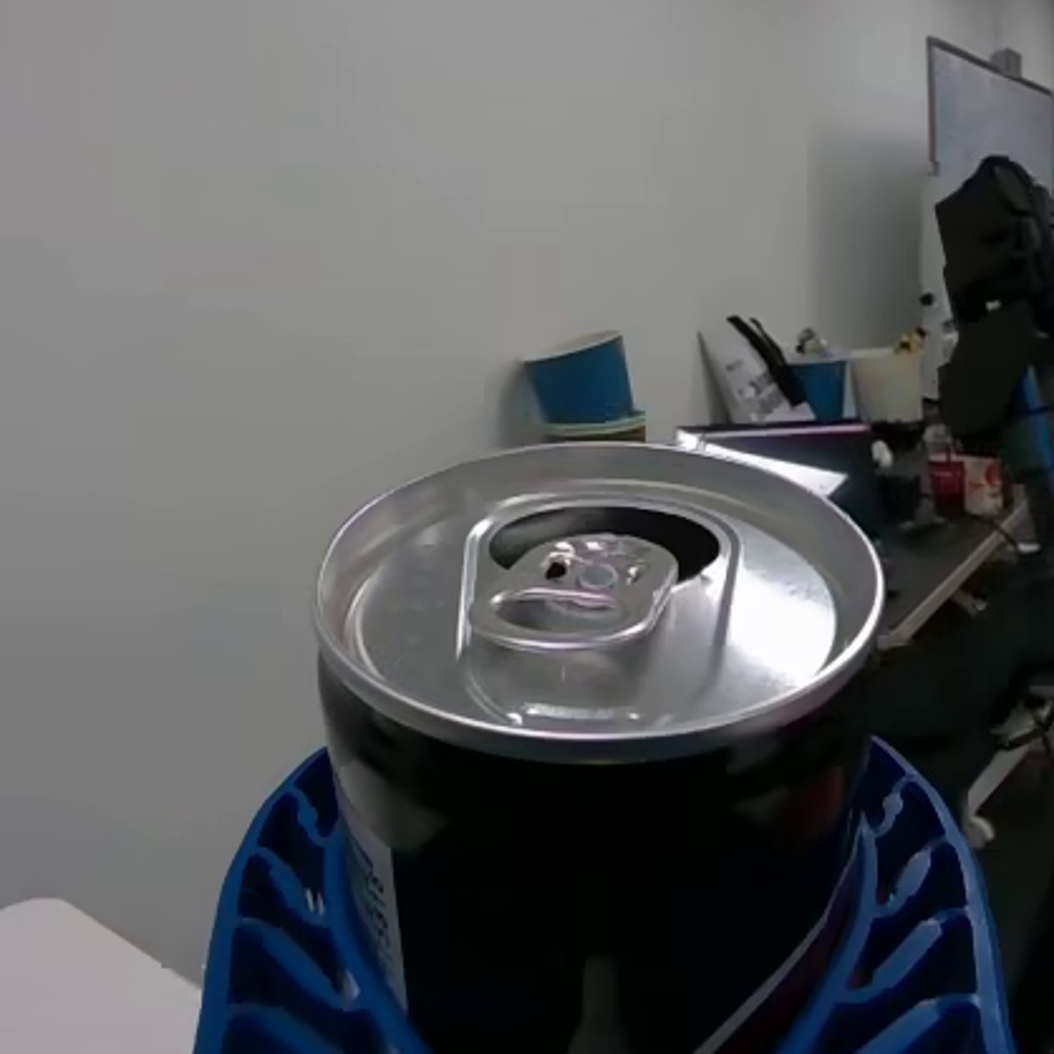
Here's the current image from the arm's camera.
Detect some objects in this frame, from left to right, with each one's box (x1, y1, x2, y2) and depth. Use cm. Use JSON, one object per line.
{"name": "blue paper cup", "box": [527, 333, 635, 426], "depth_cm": 185.2}
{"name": "blue paper cup", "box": [792, 358, 847, 424], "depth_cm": 264.4}
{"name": "white plastic container", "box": [850, 348, 923, 424], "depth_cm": 262.1}

